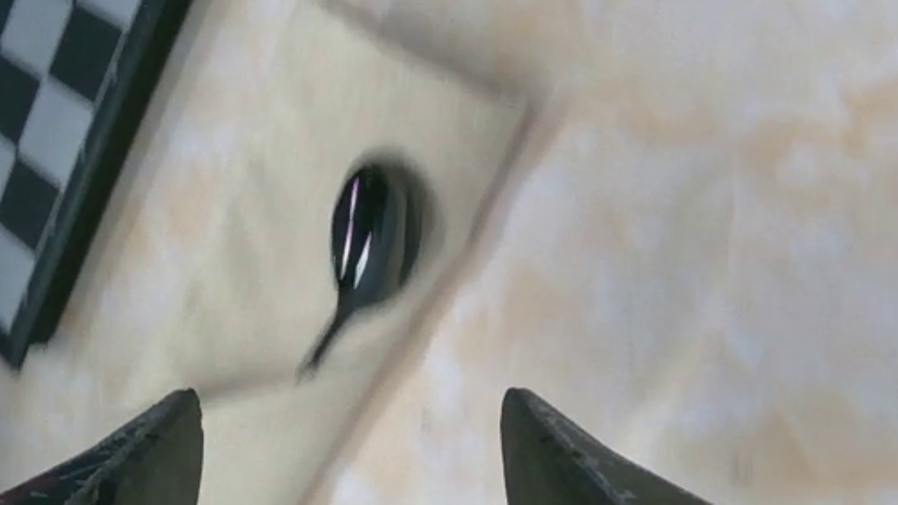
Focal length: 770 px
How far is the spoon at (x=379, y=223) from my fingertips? roughly 10.0 centimetres
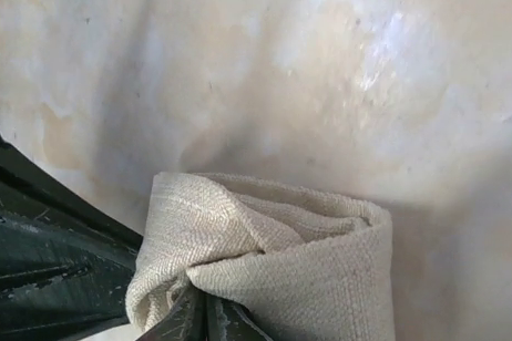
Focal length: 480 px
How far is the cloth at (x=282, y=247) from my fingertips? roughly 4.0 centimetres
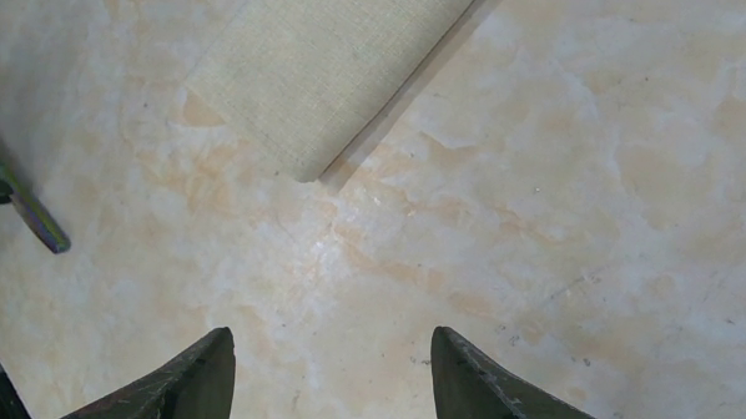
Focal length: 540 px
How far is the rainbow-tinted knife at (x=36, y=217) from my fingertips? roughly 30.6 centimetres
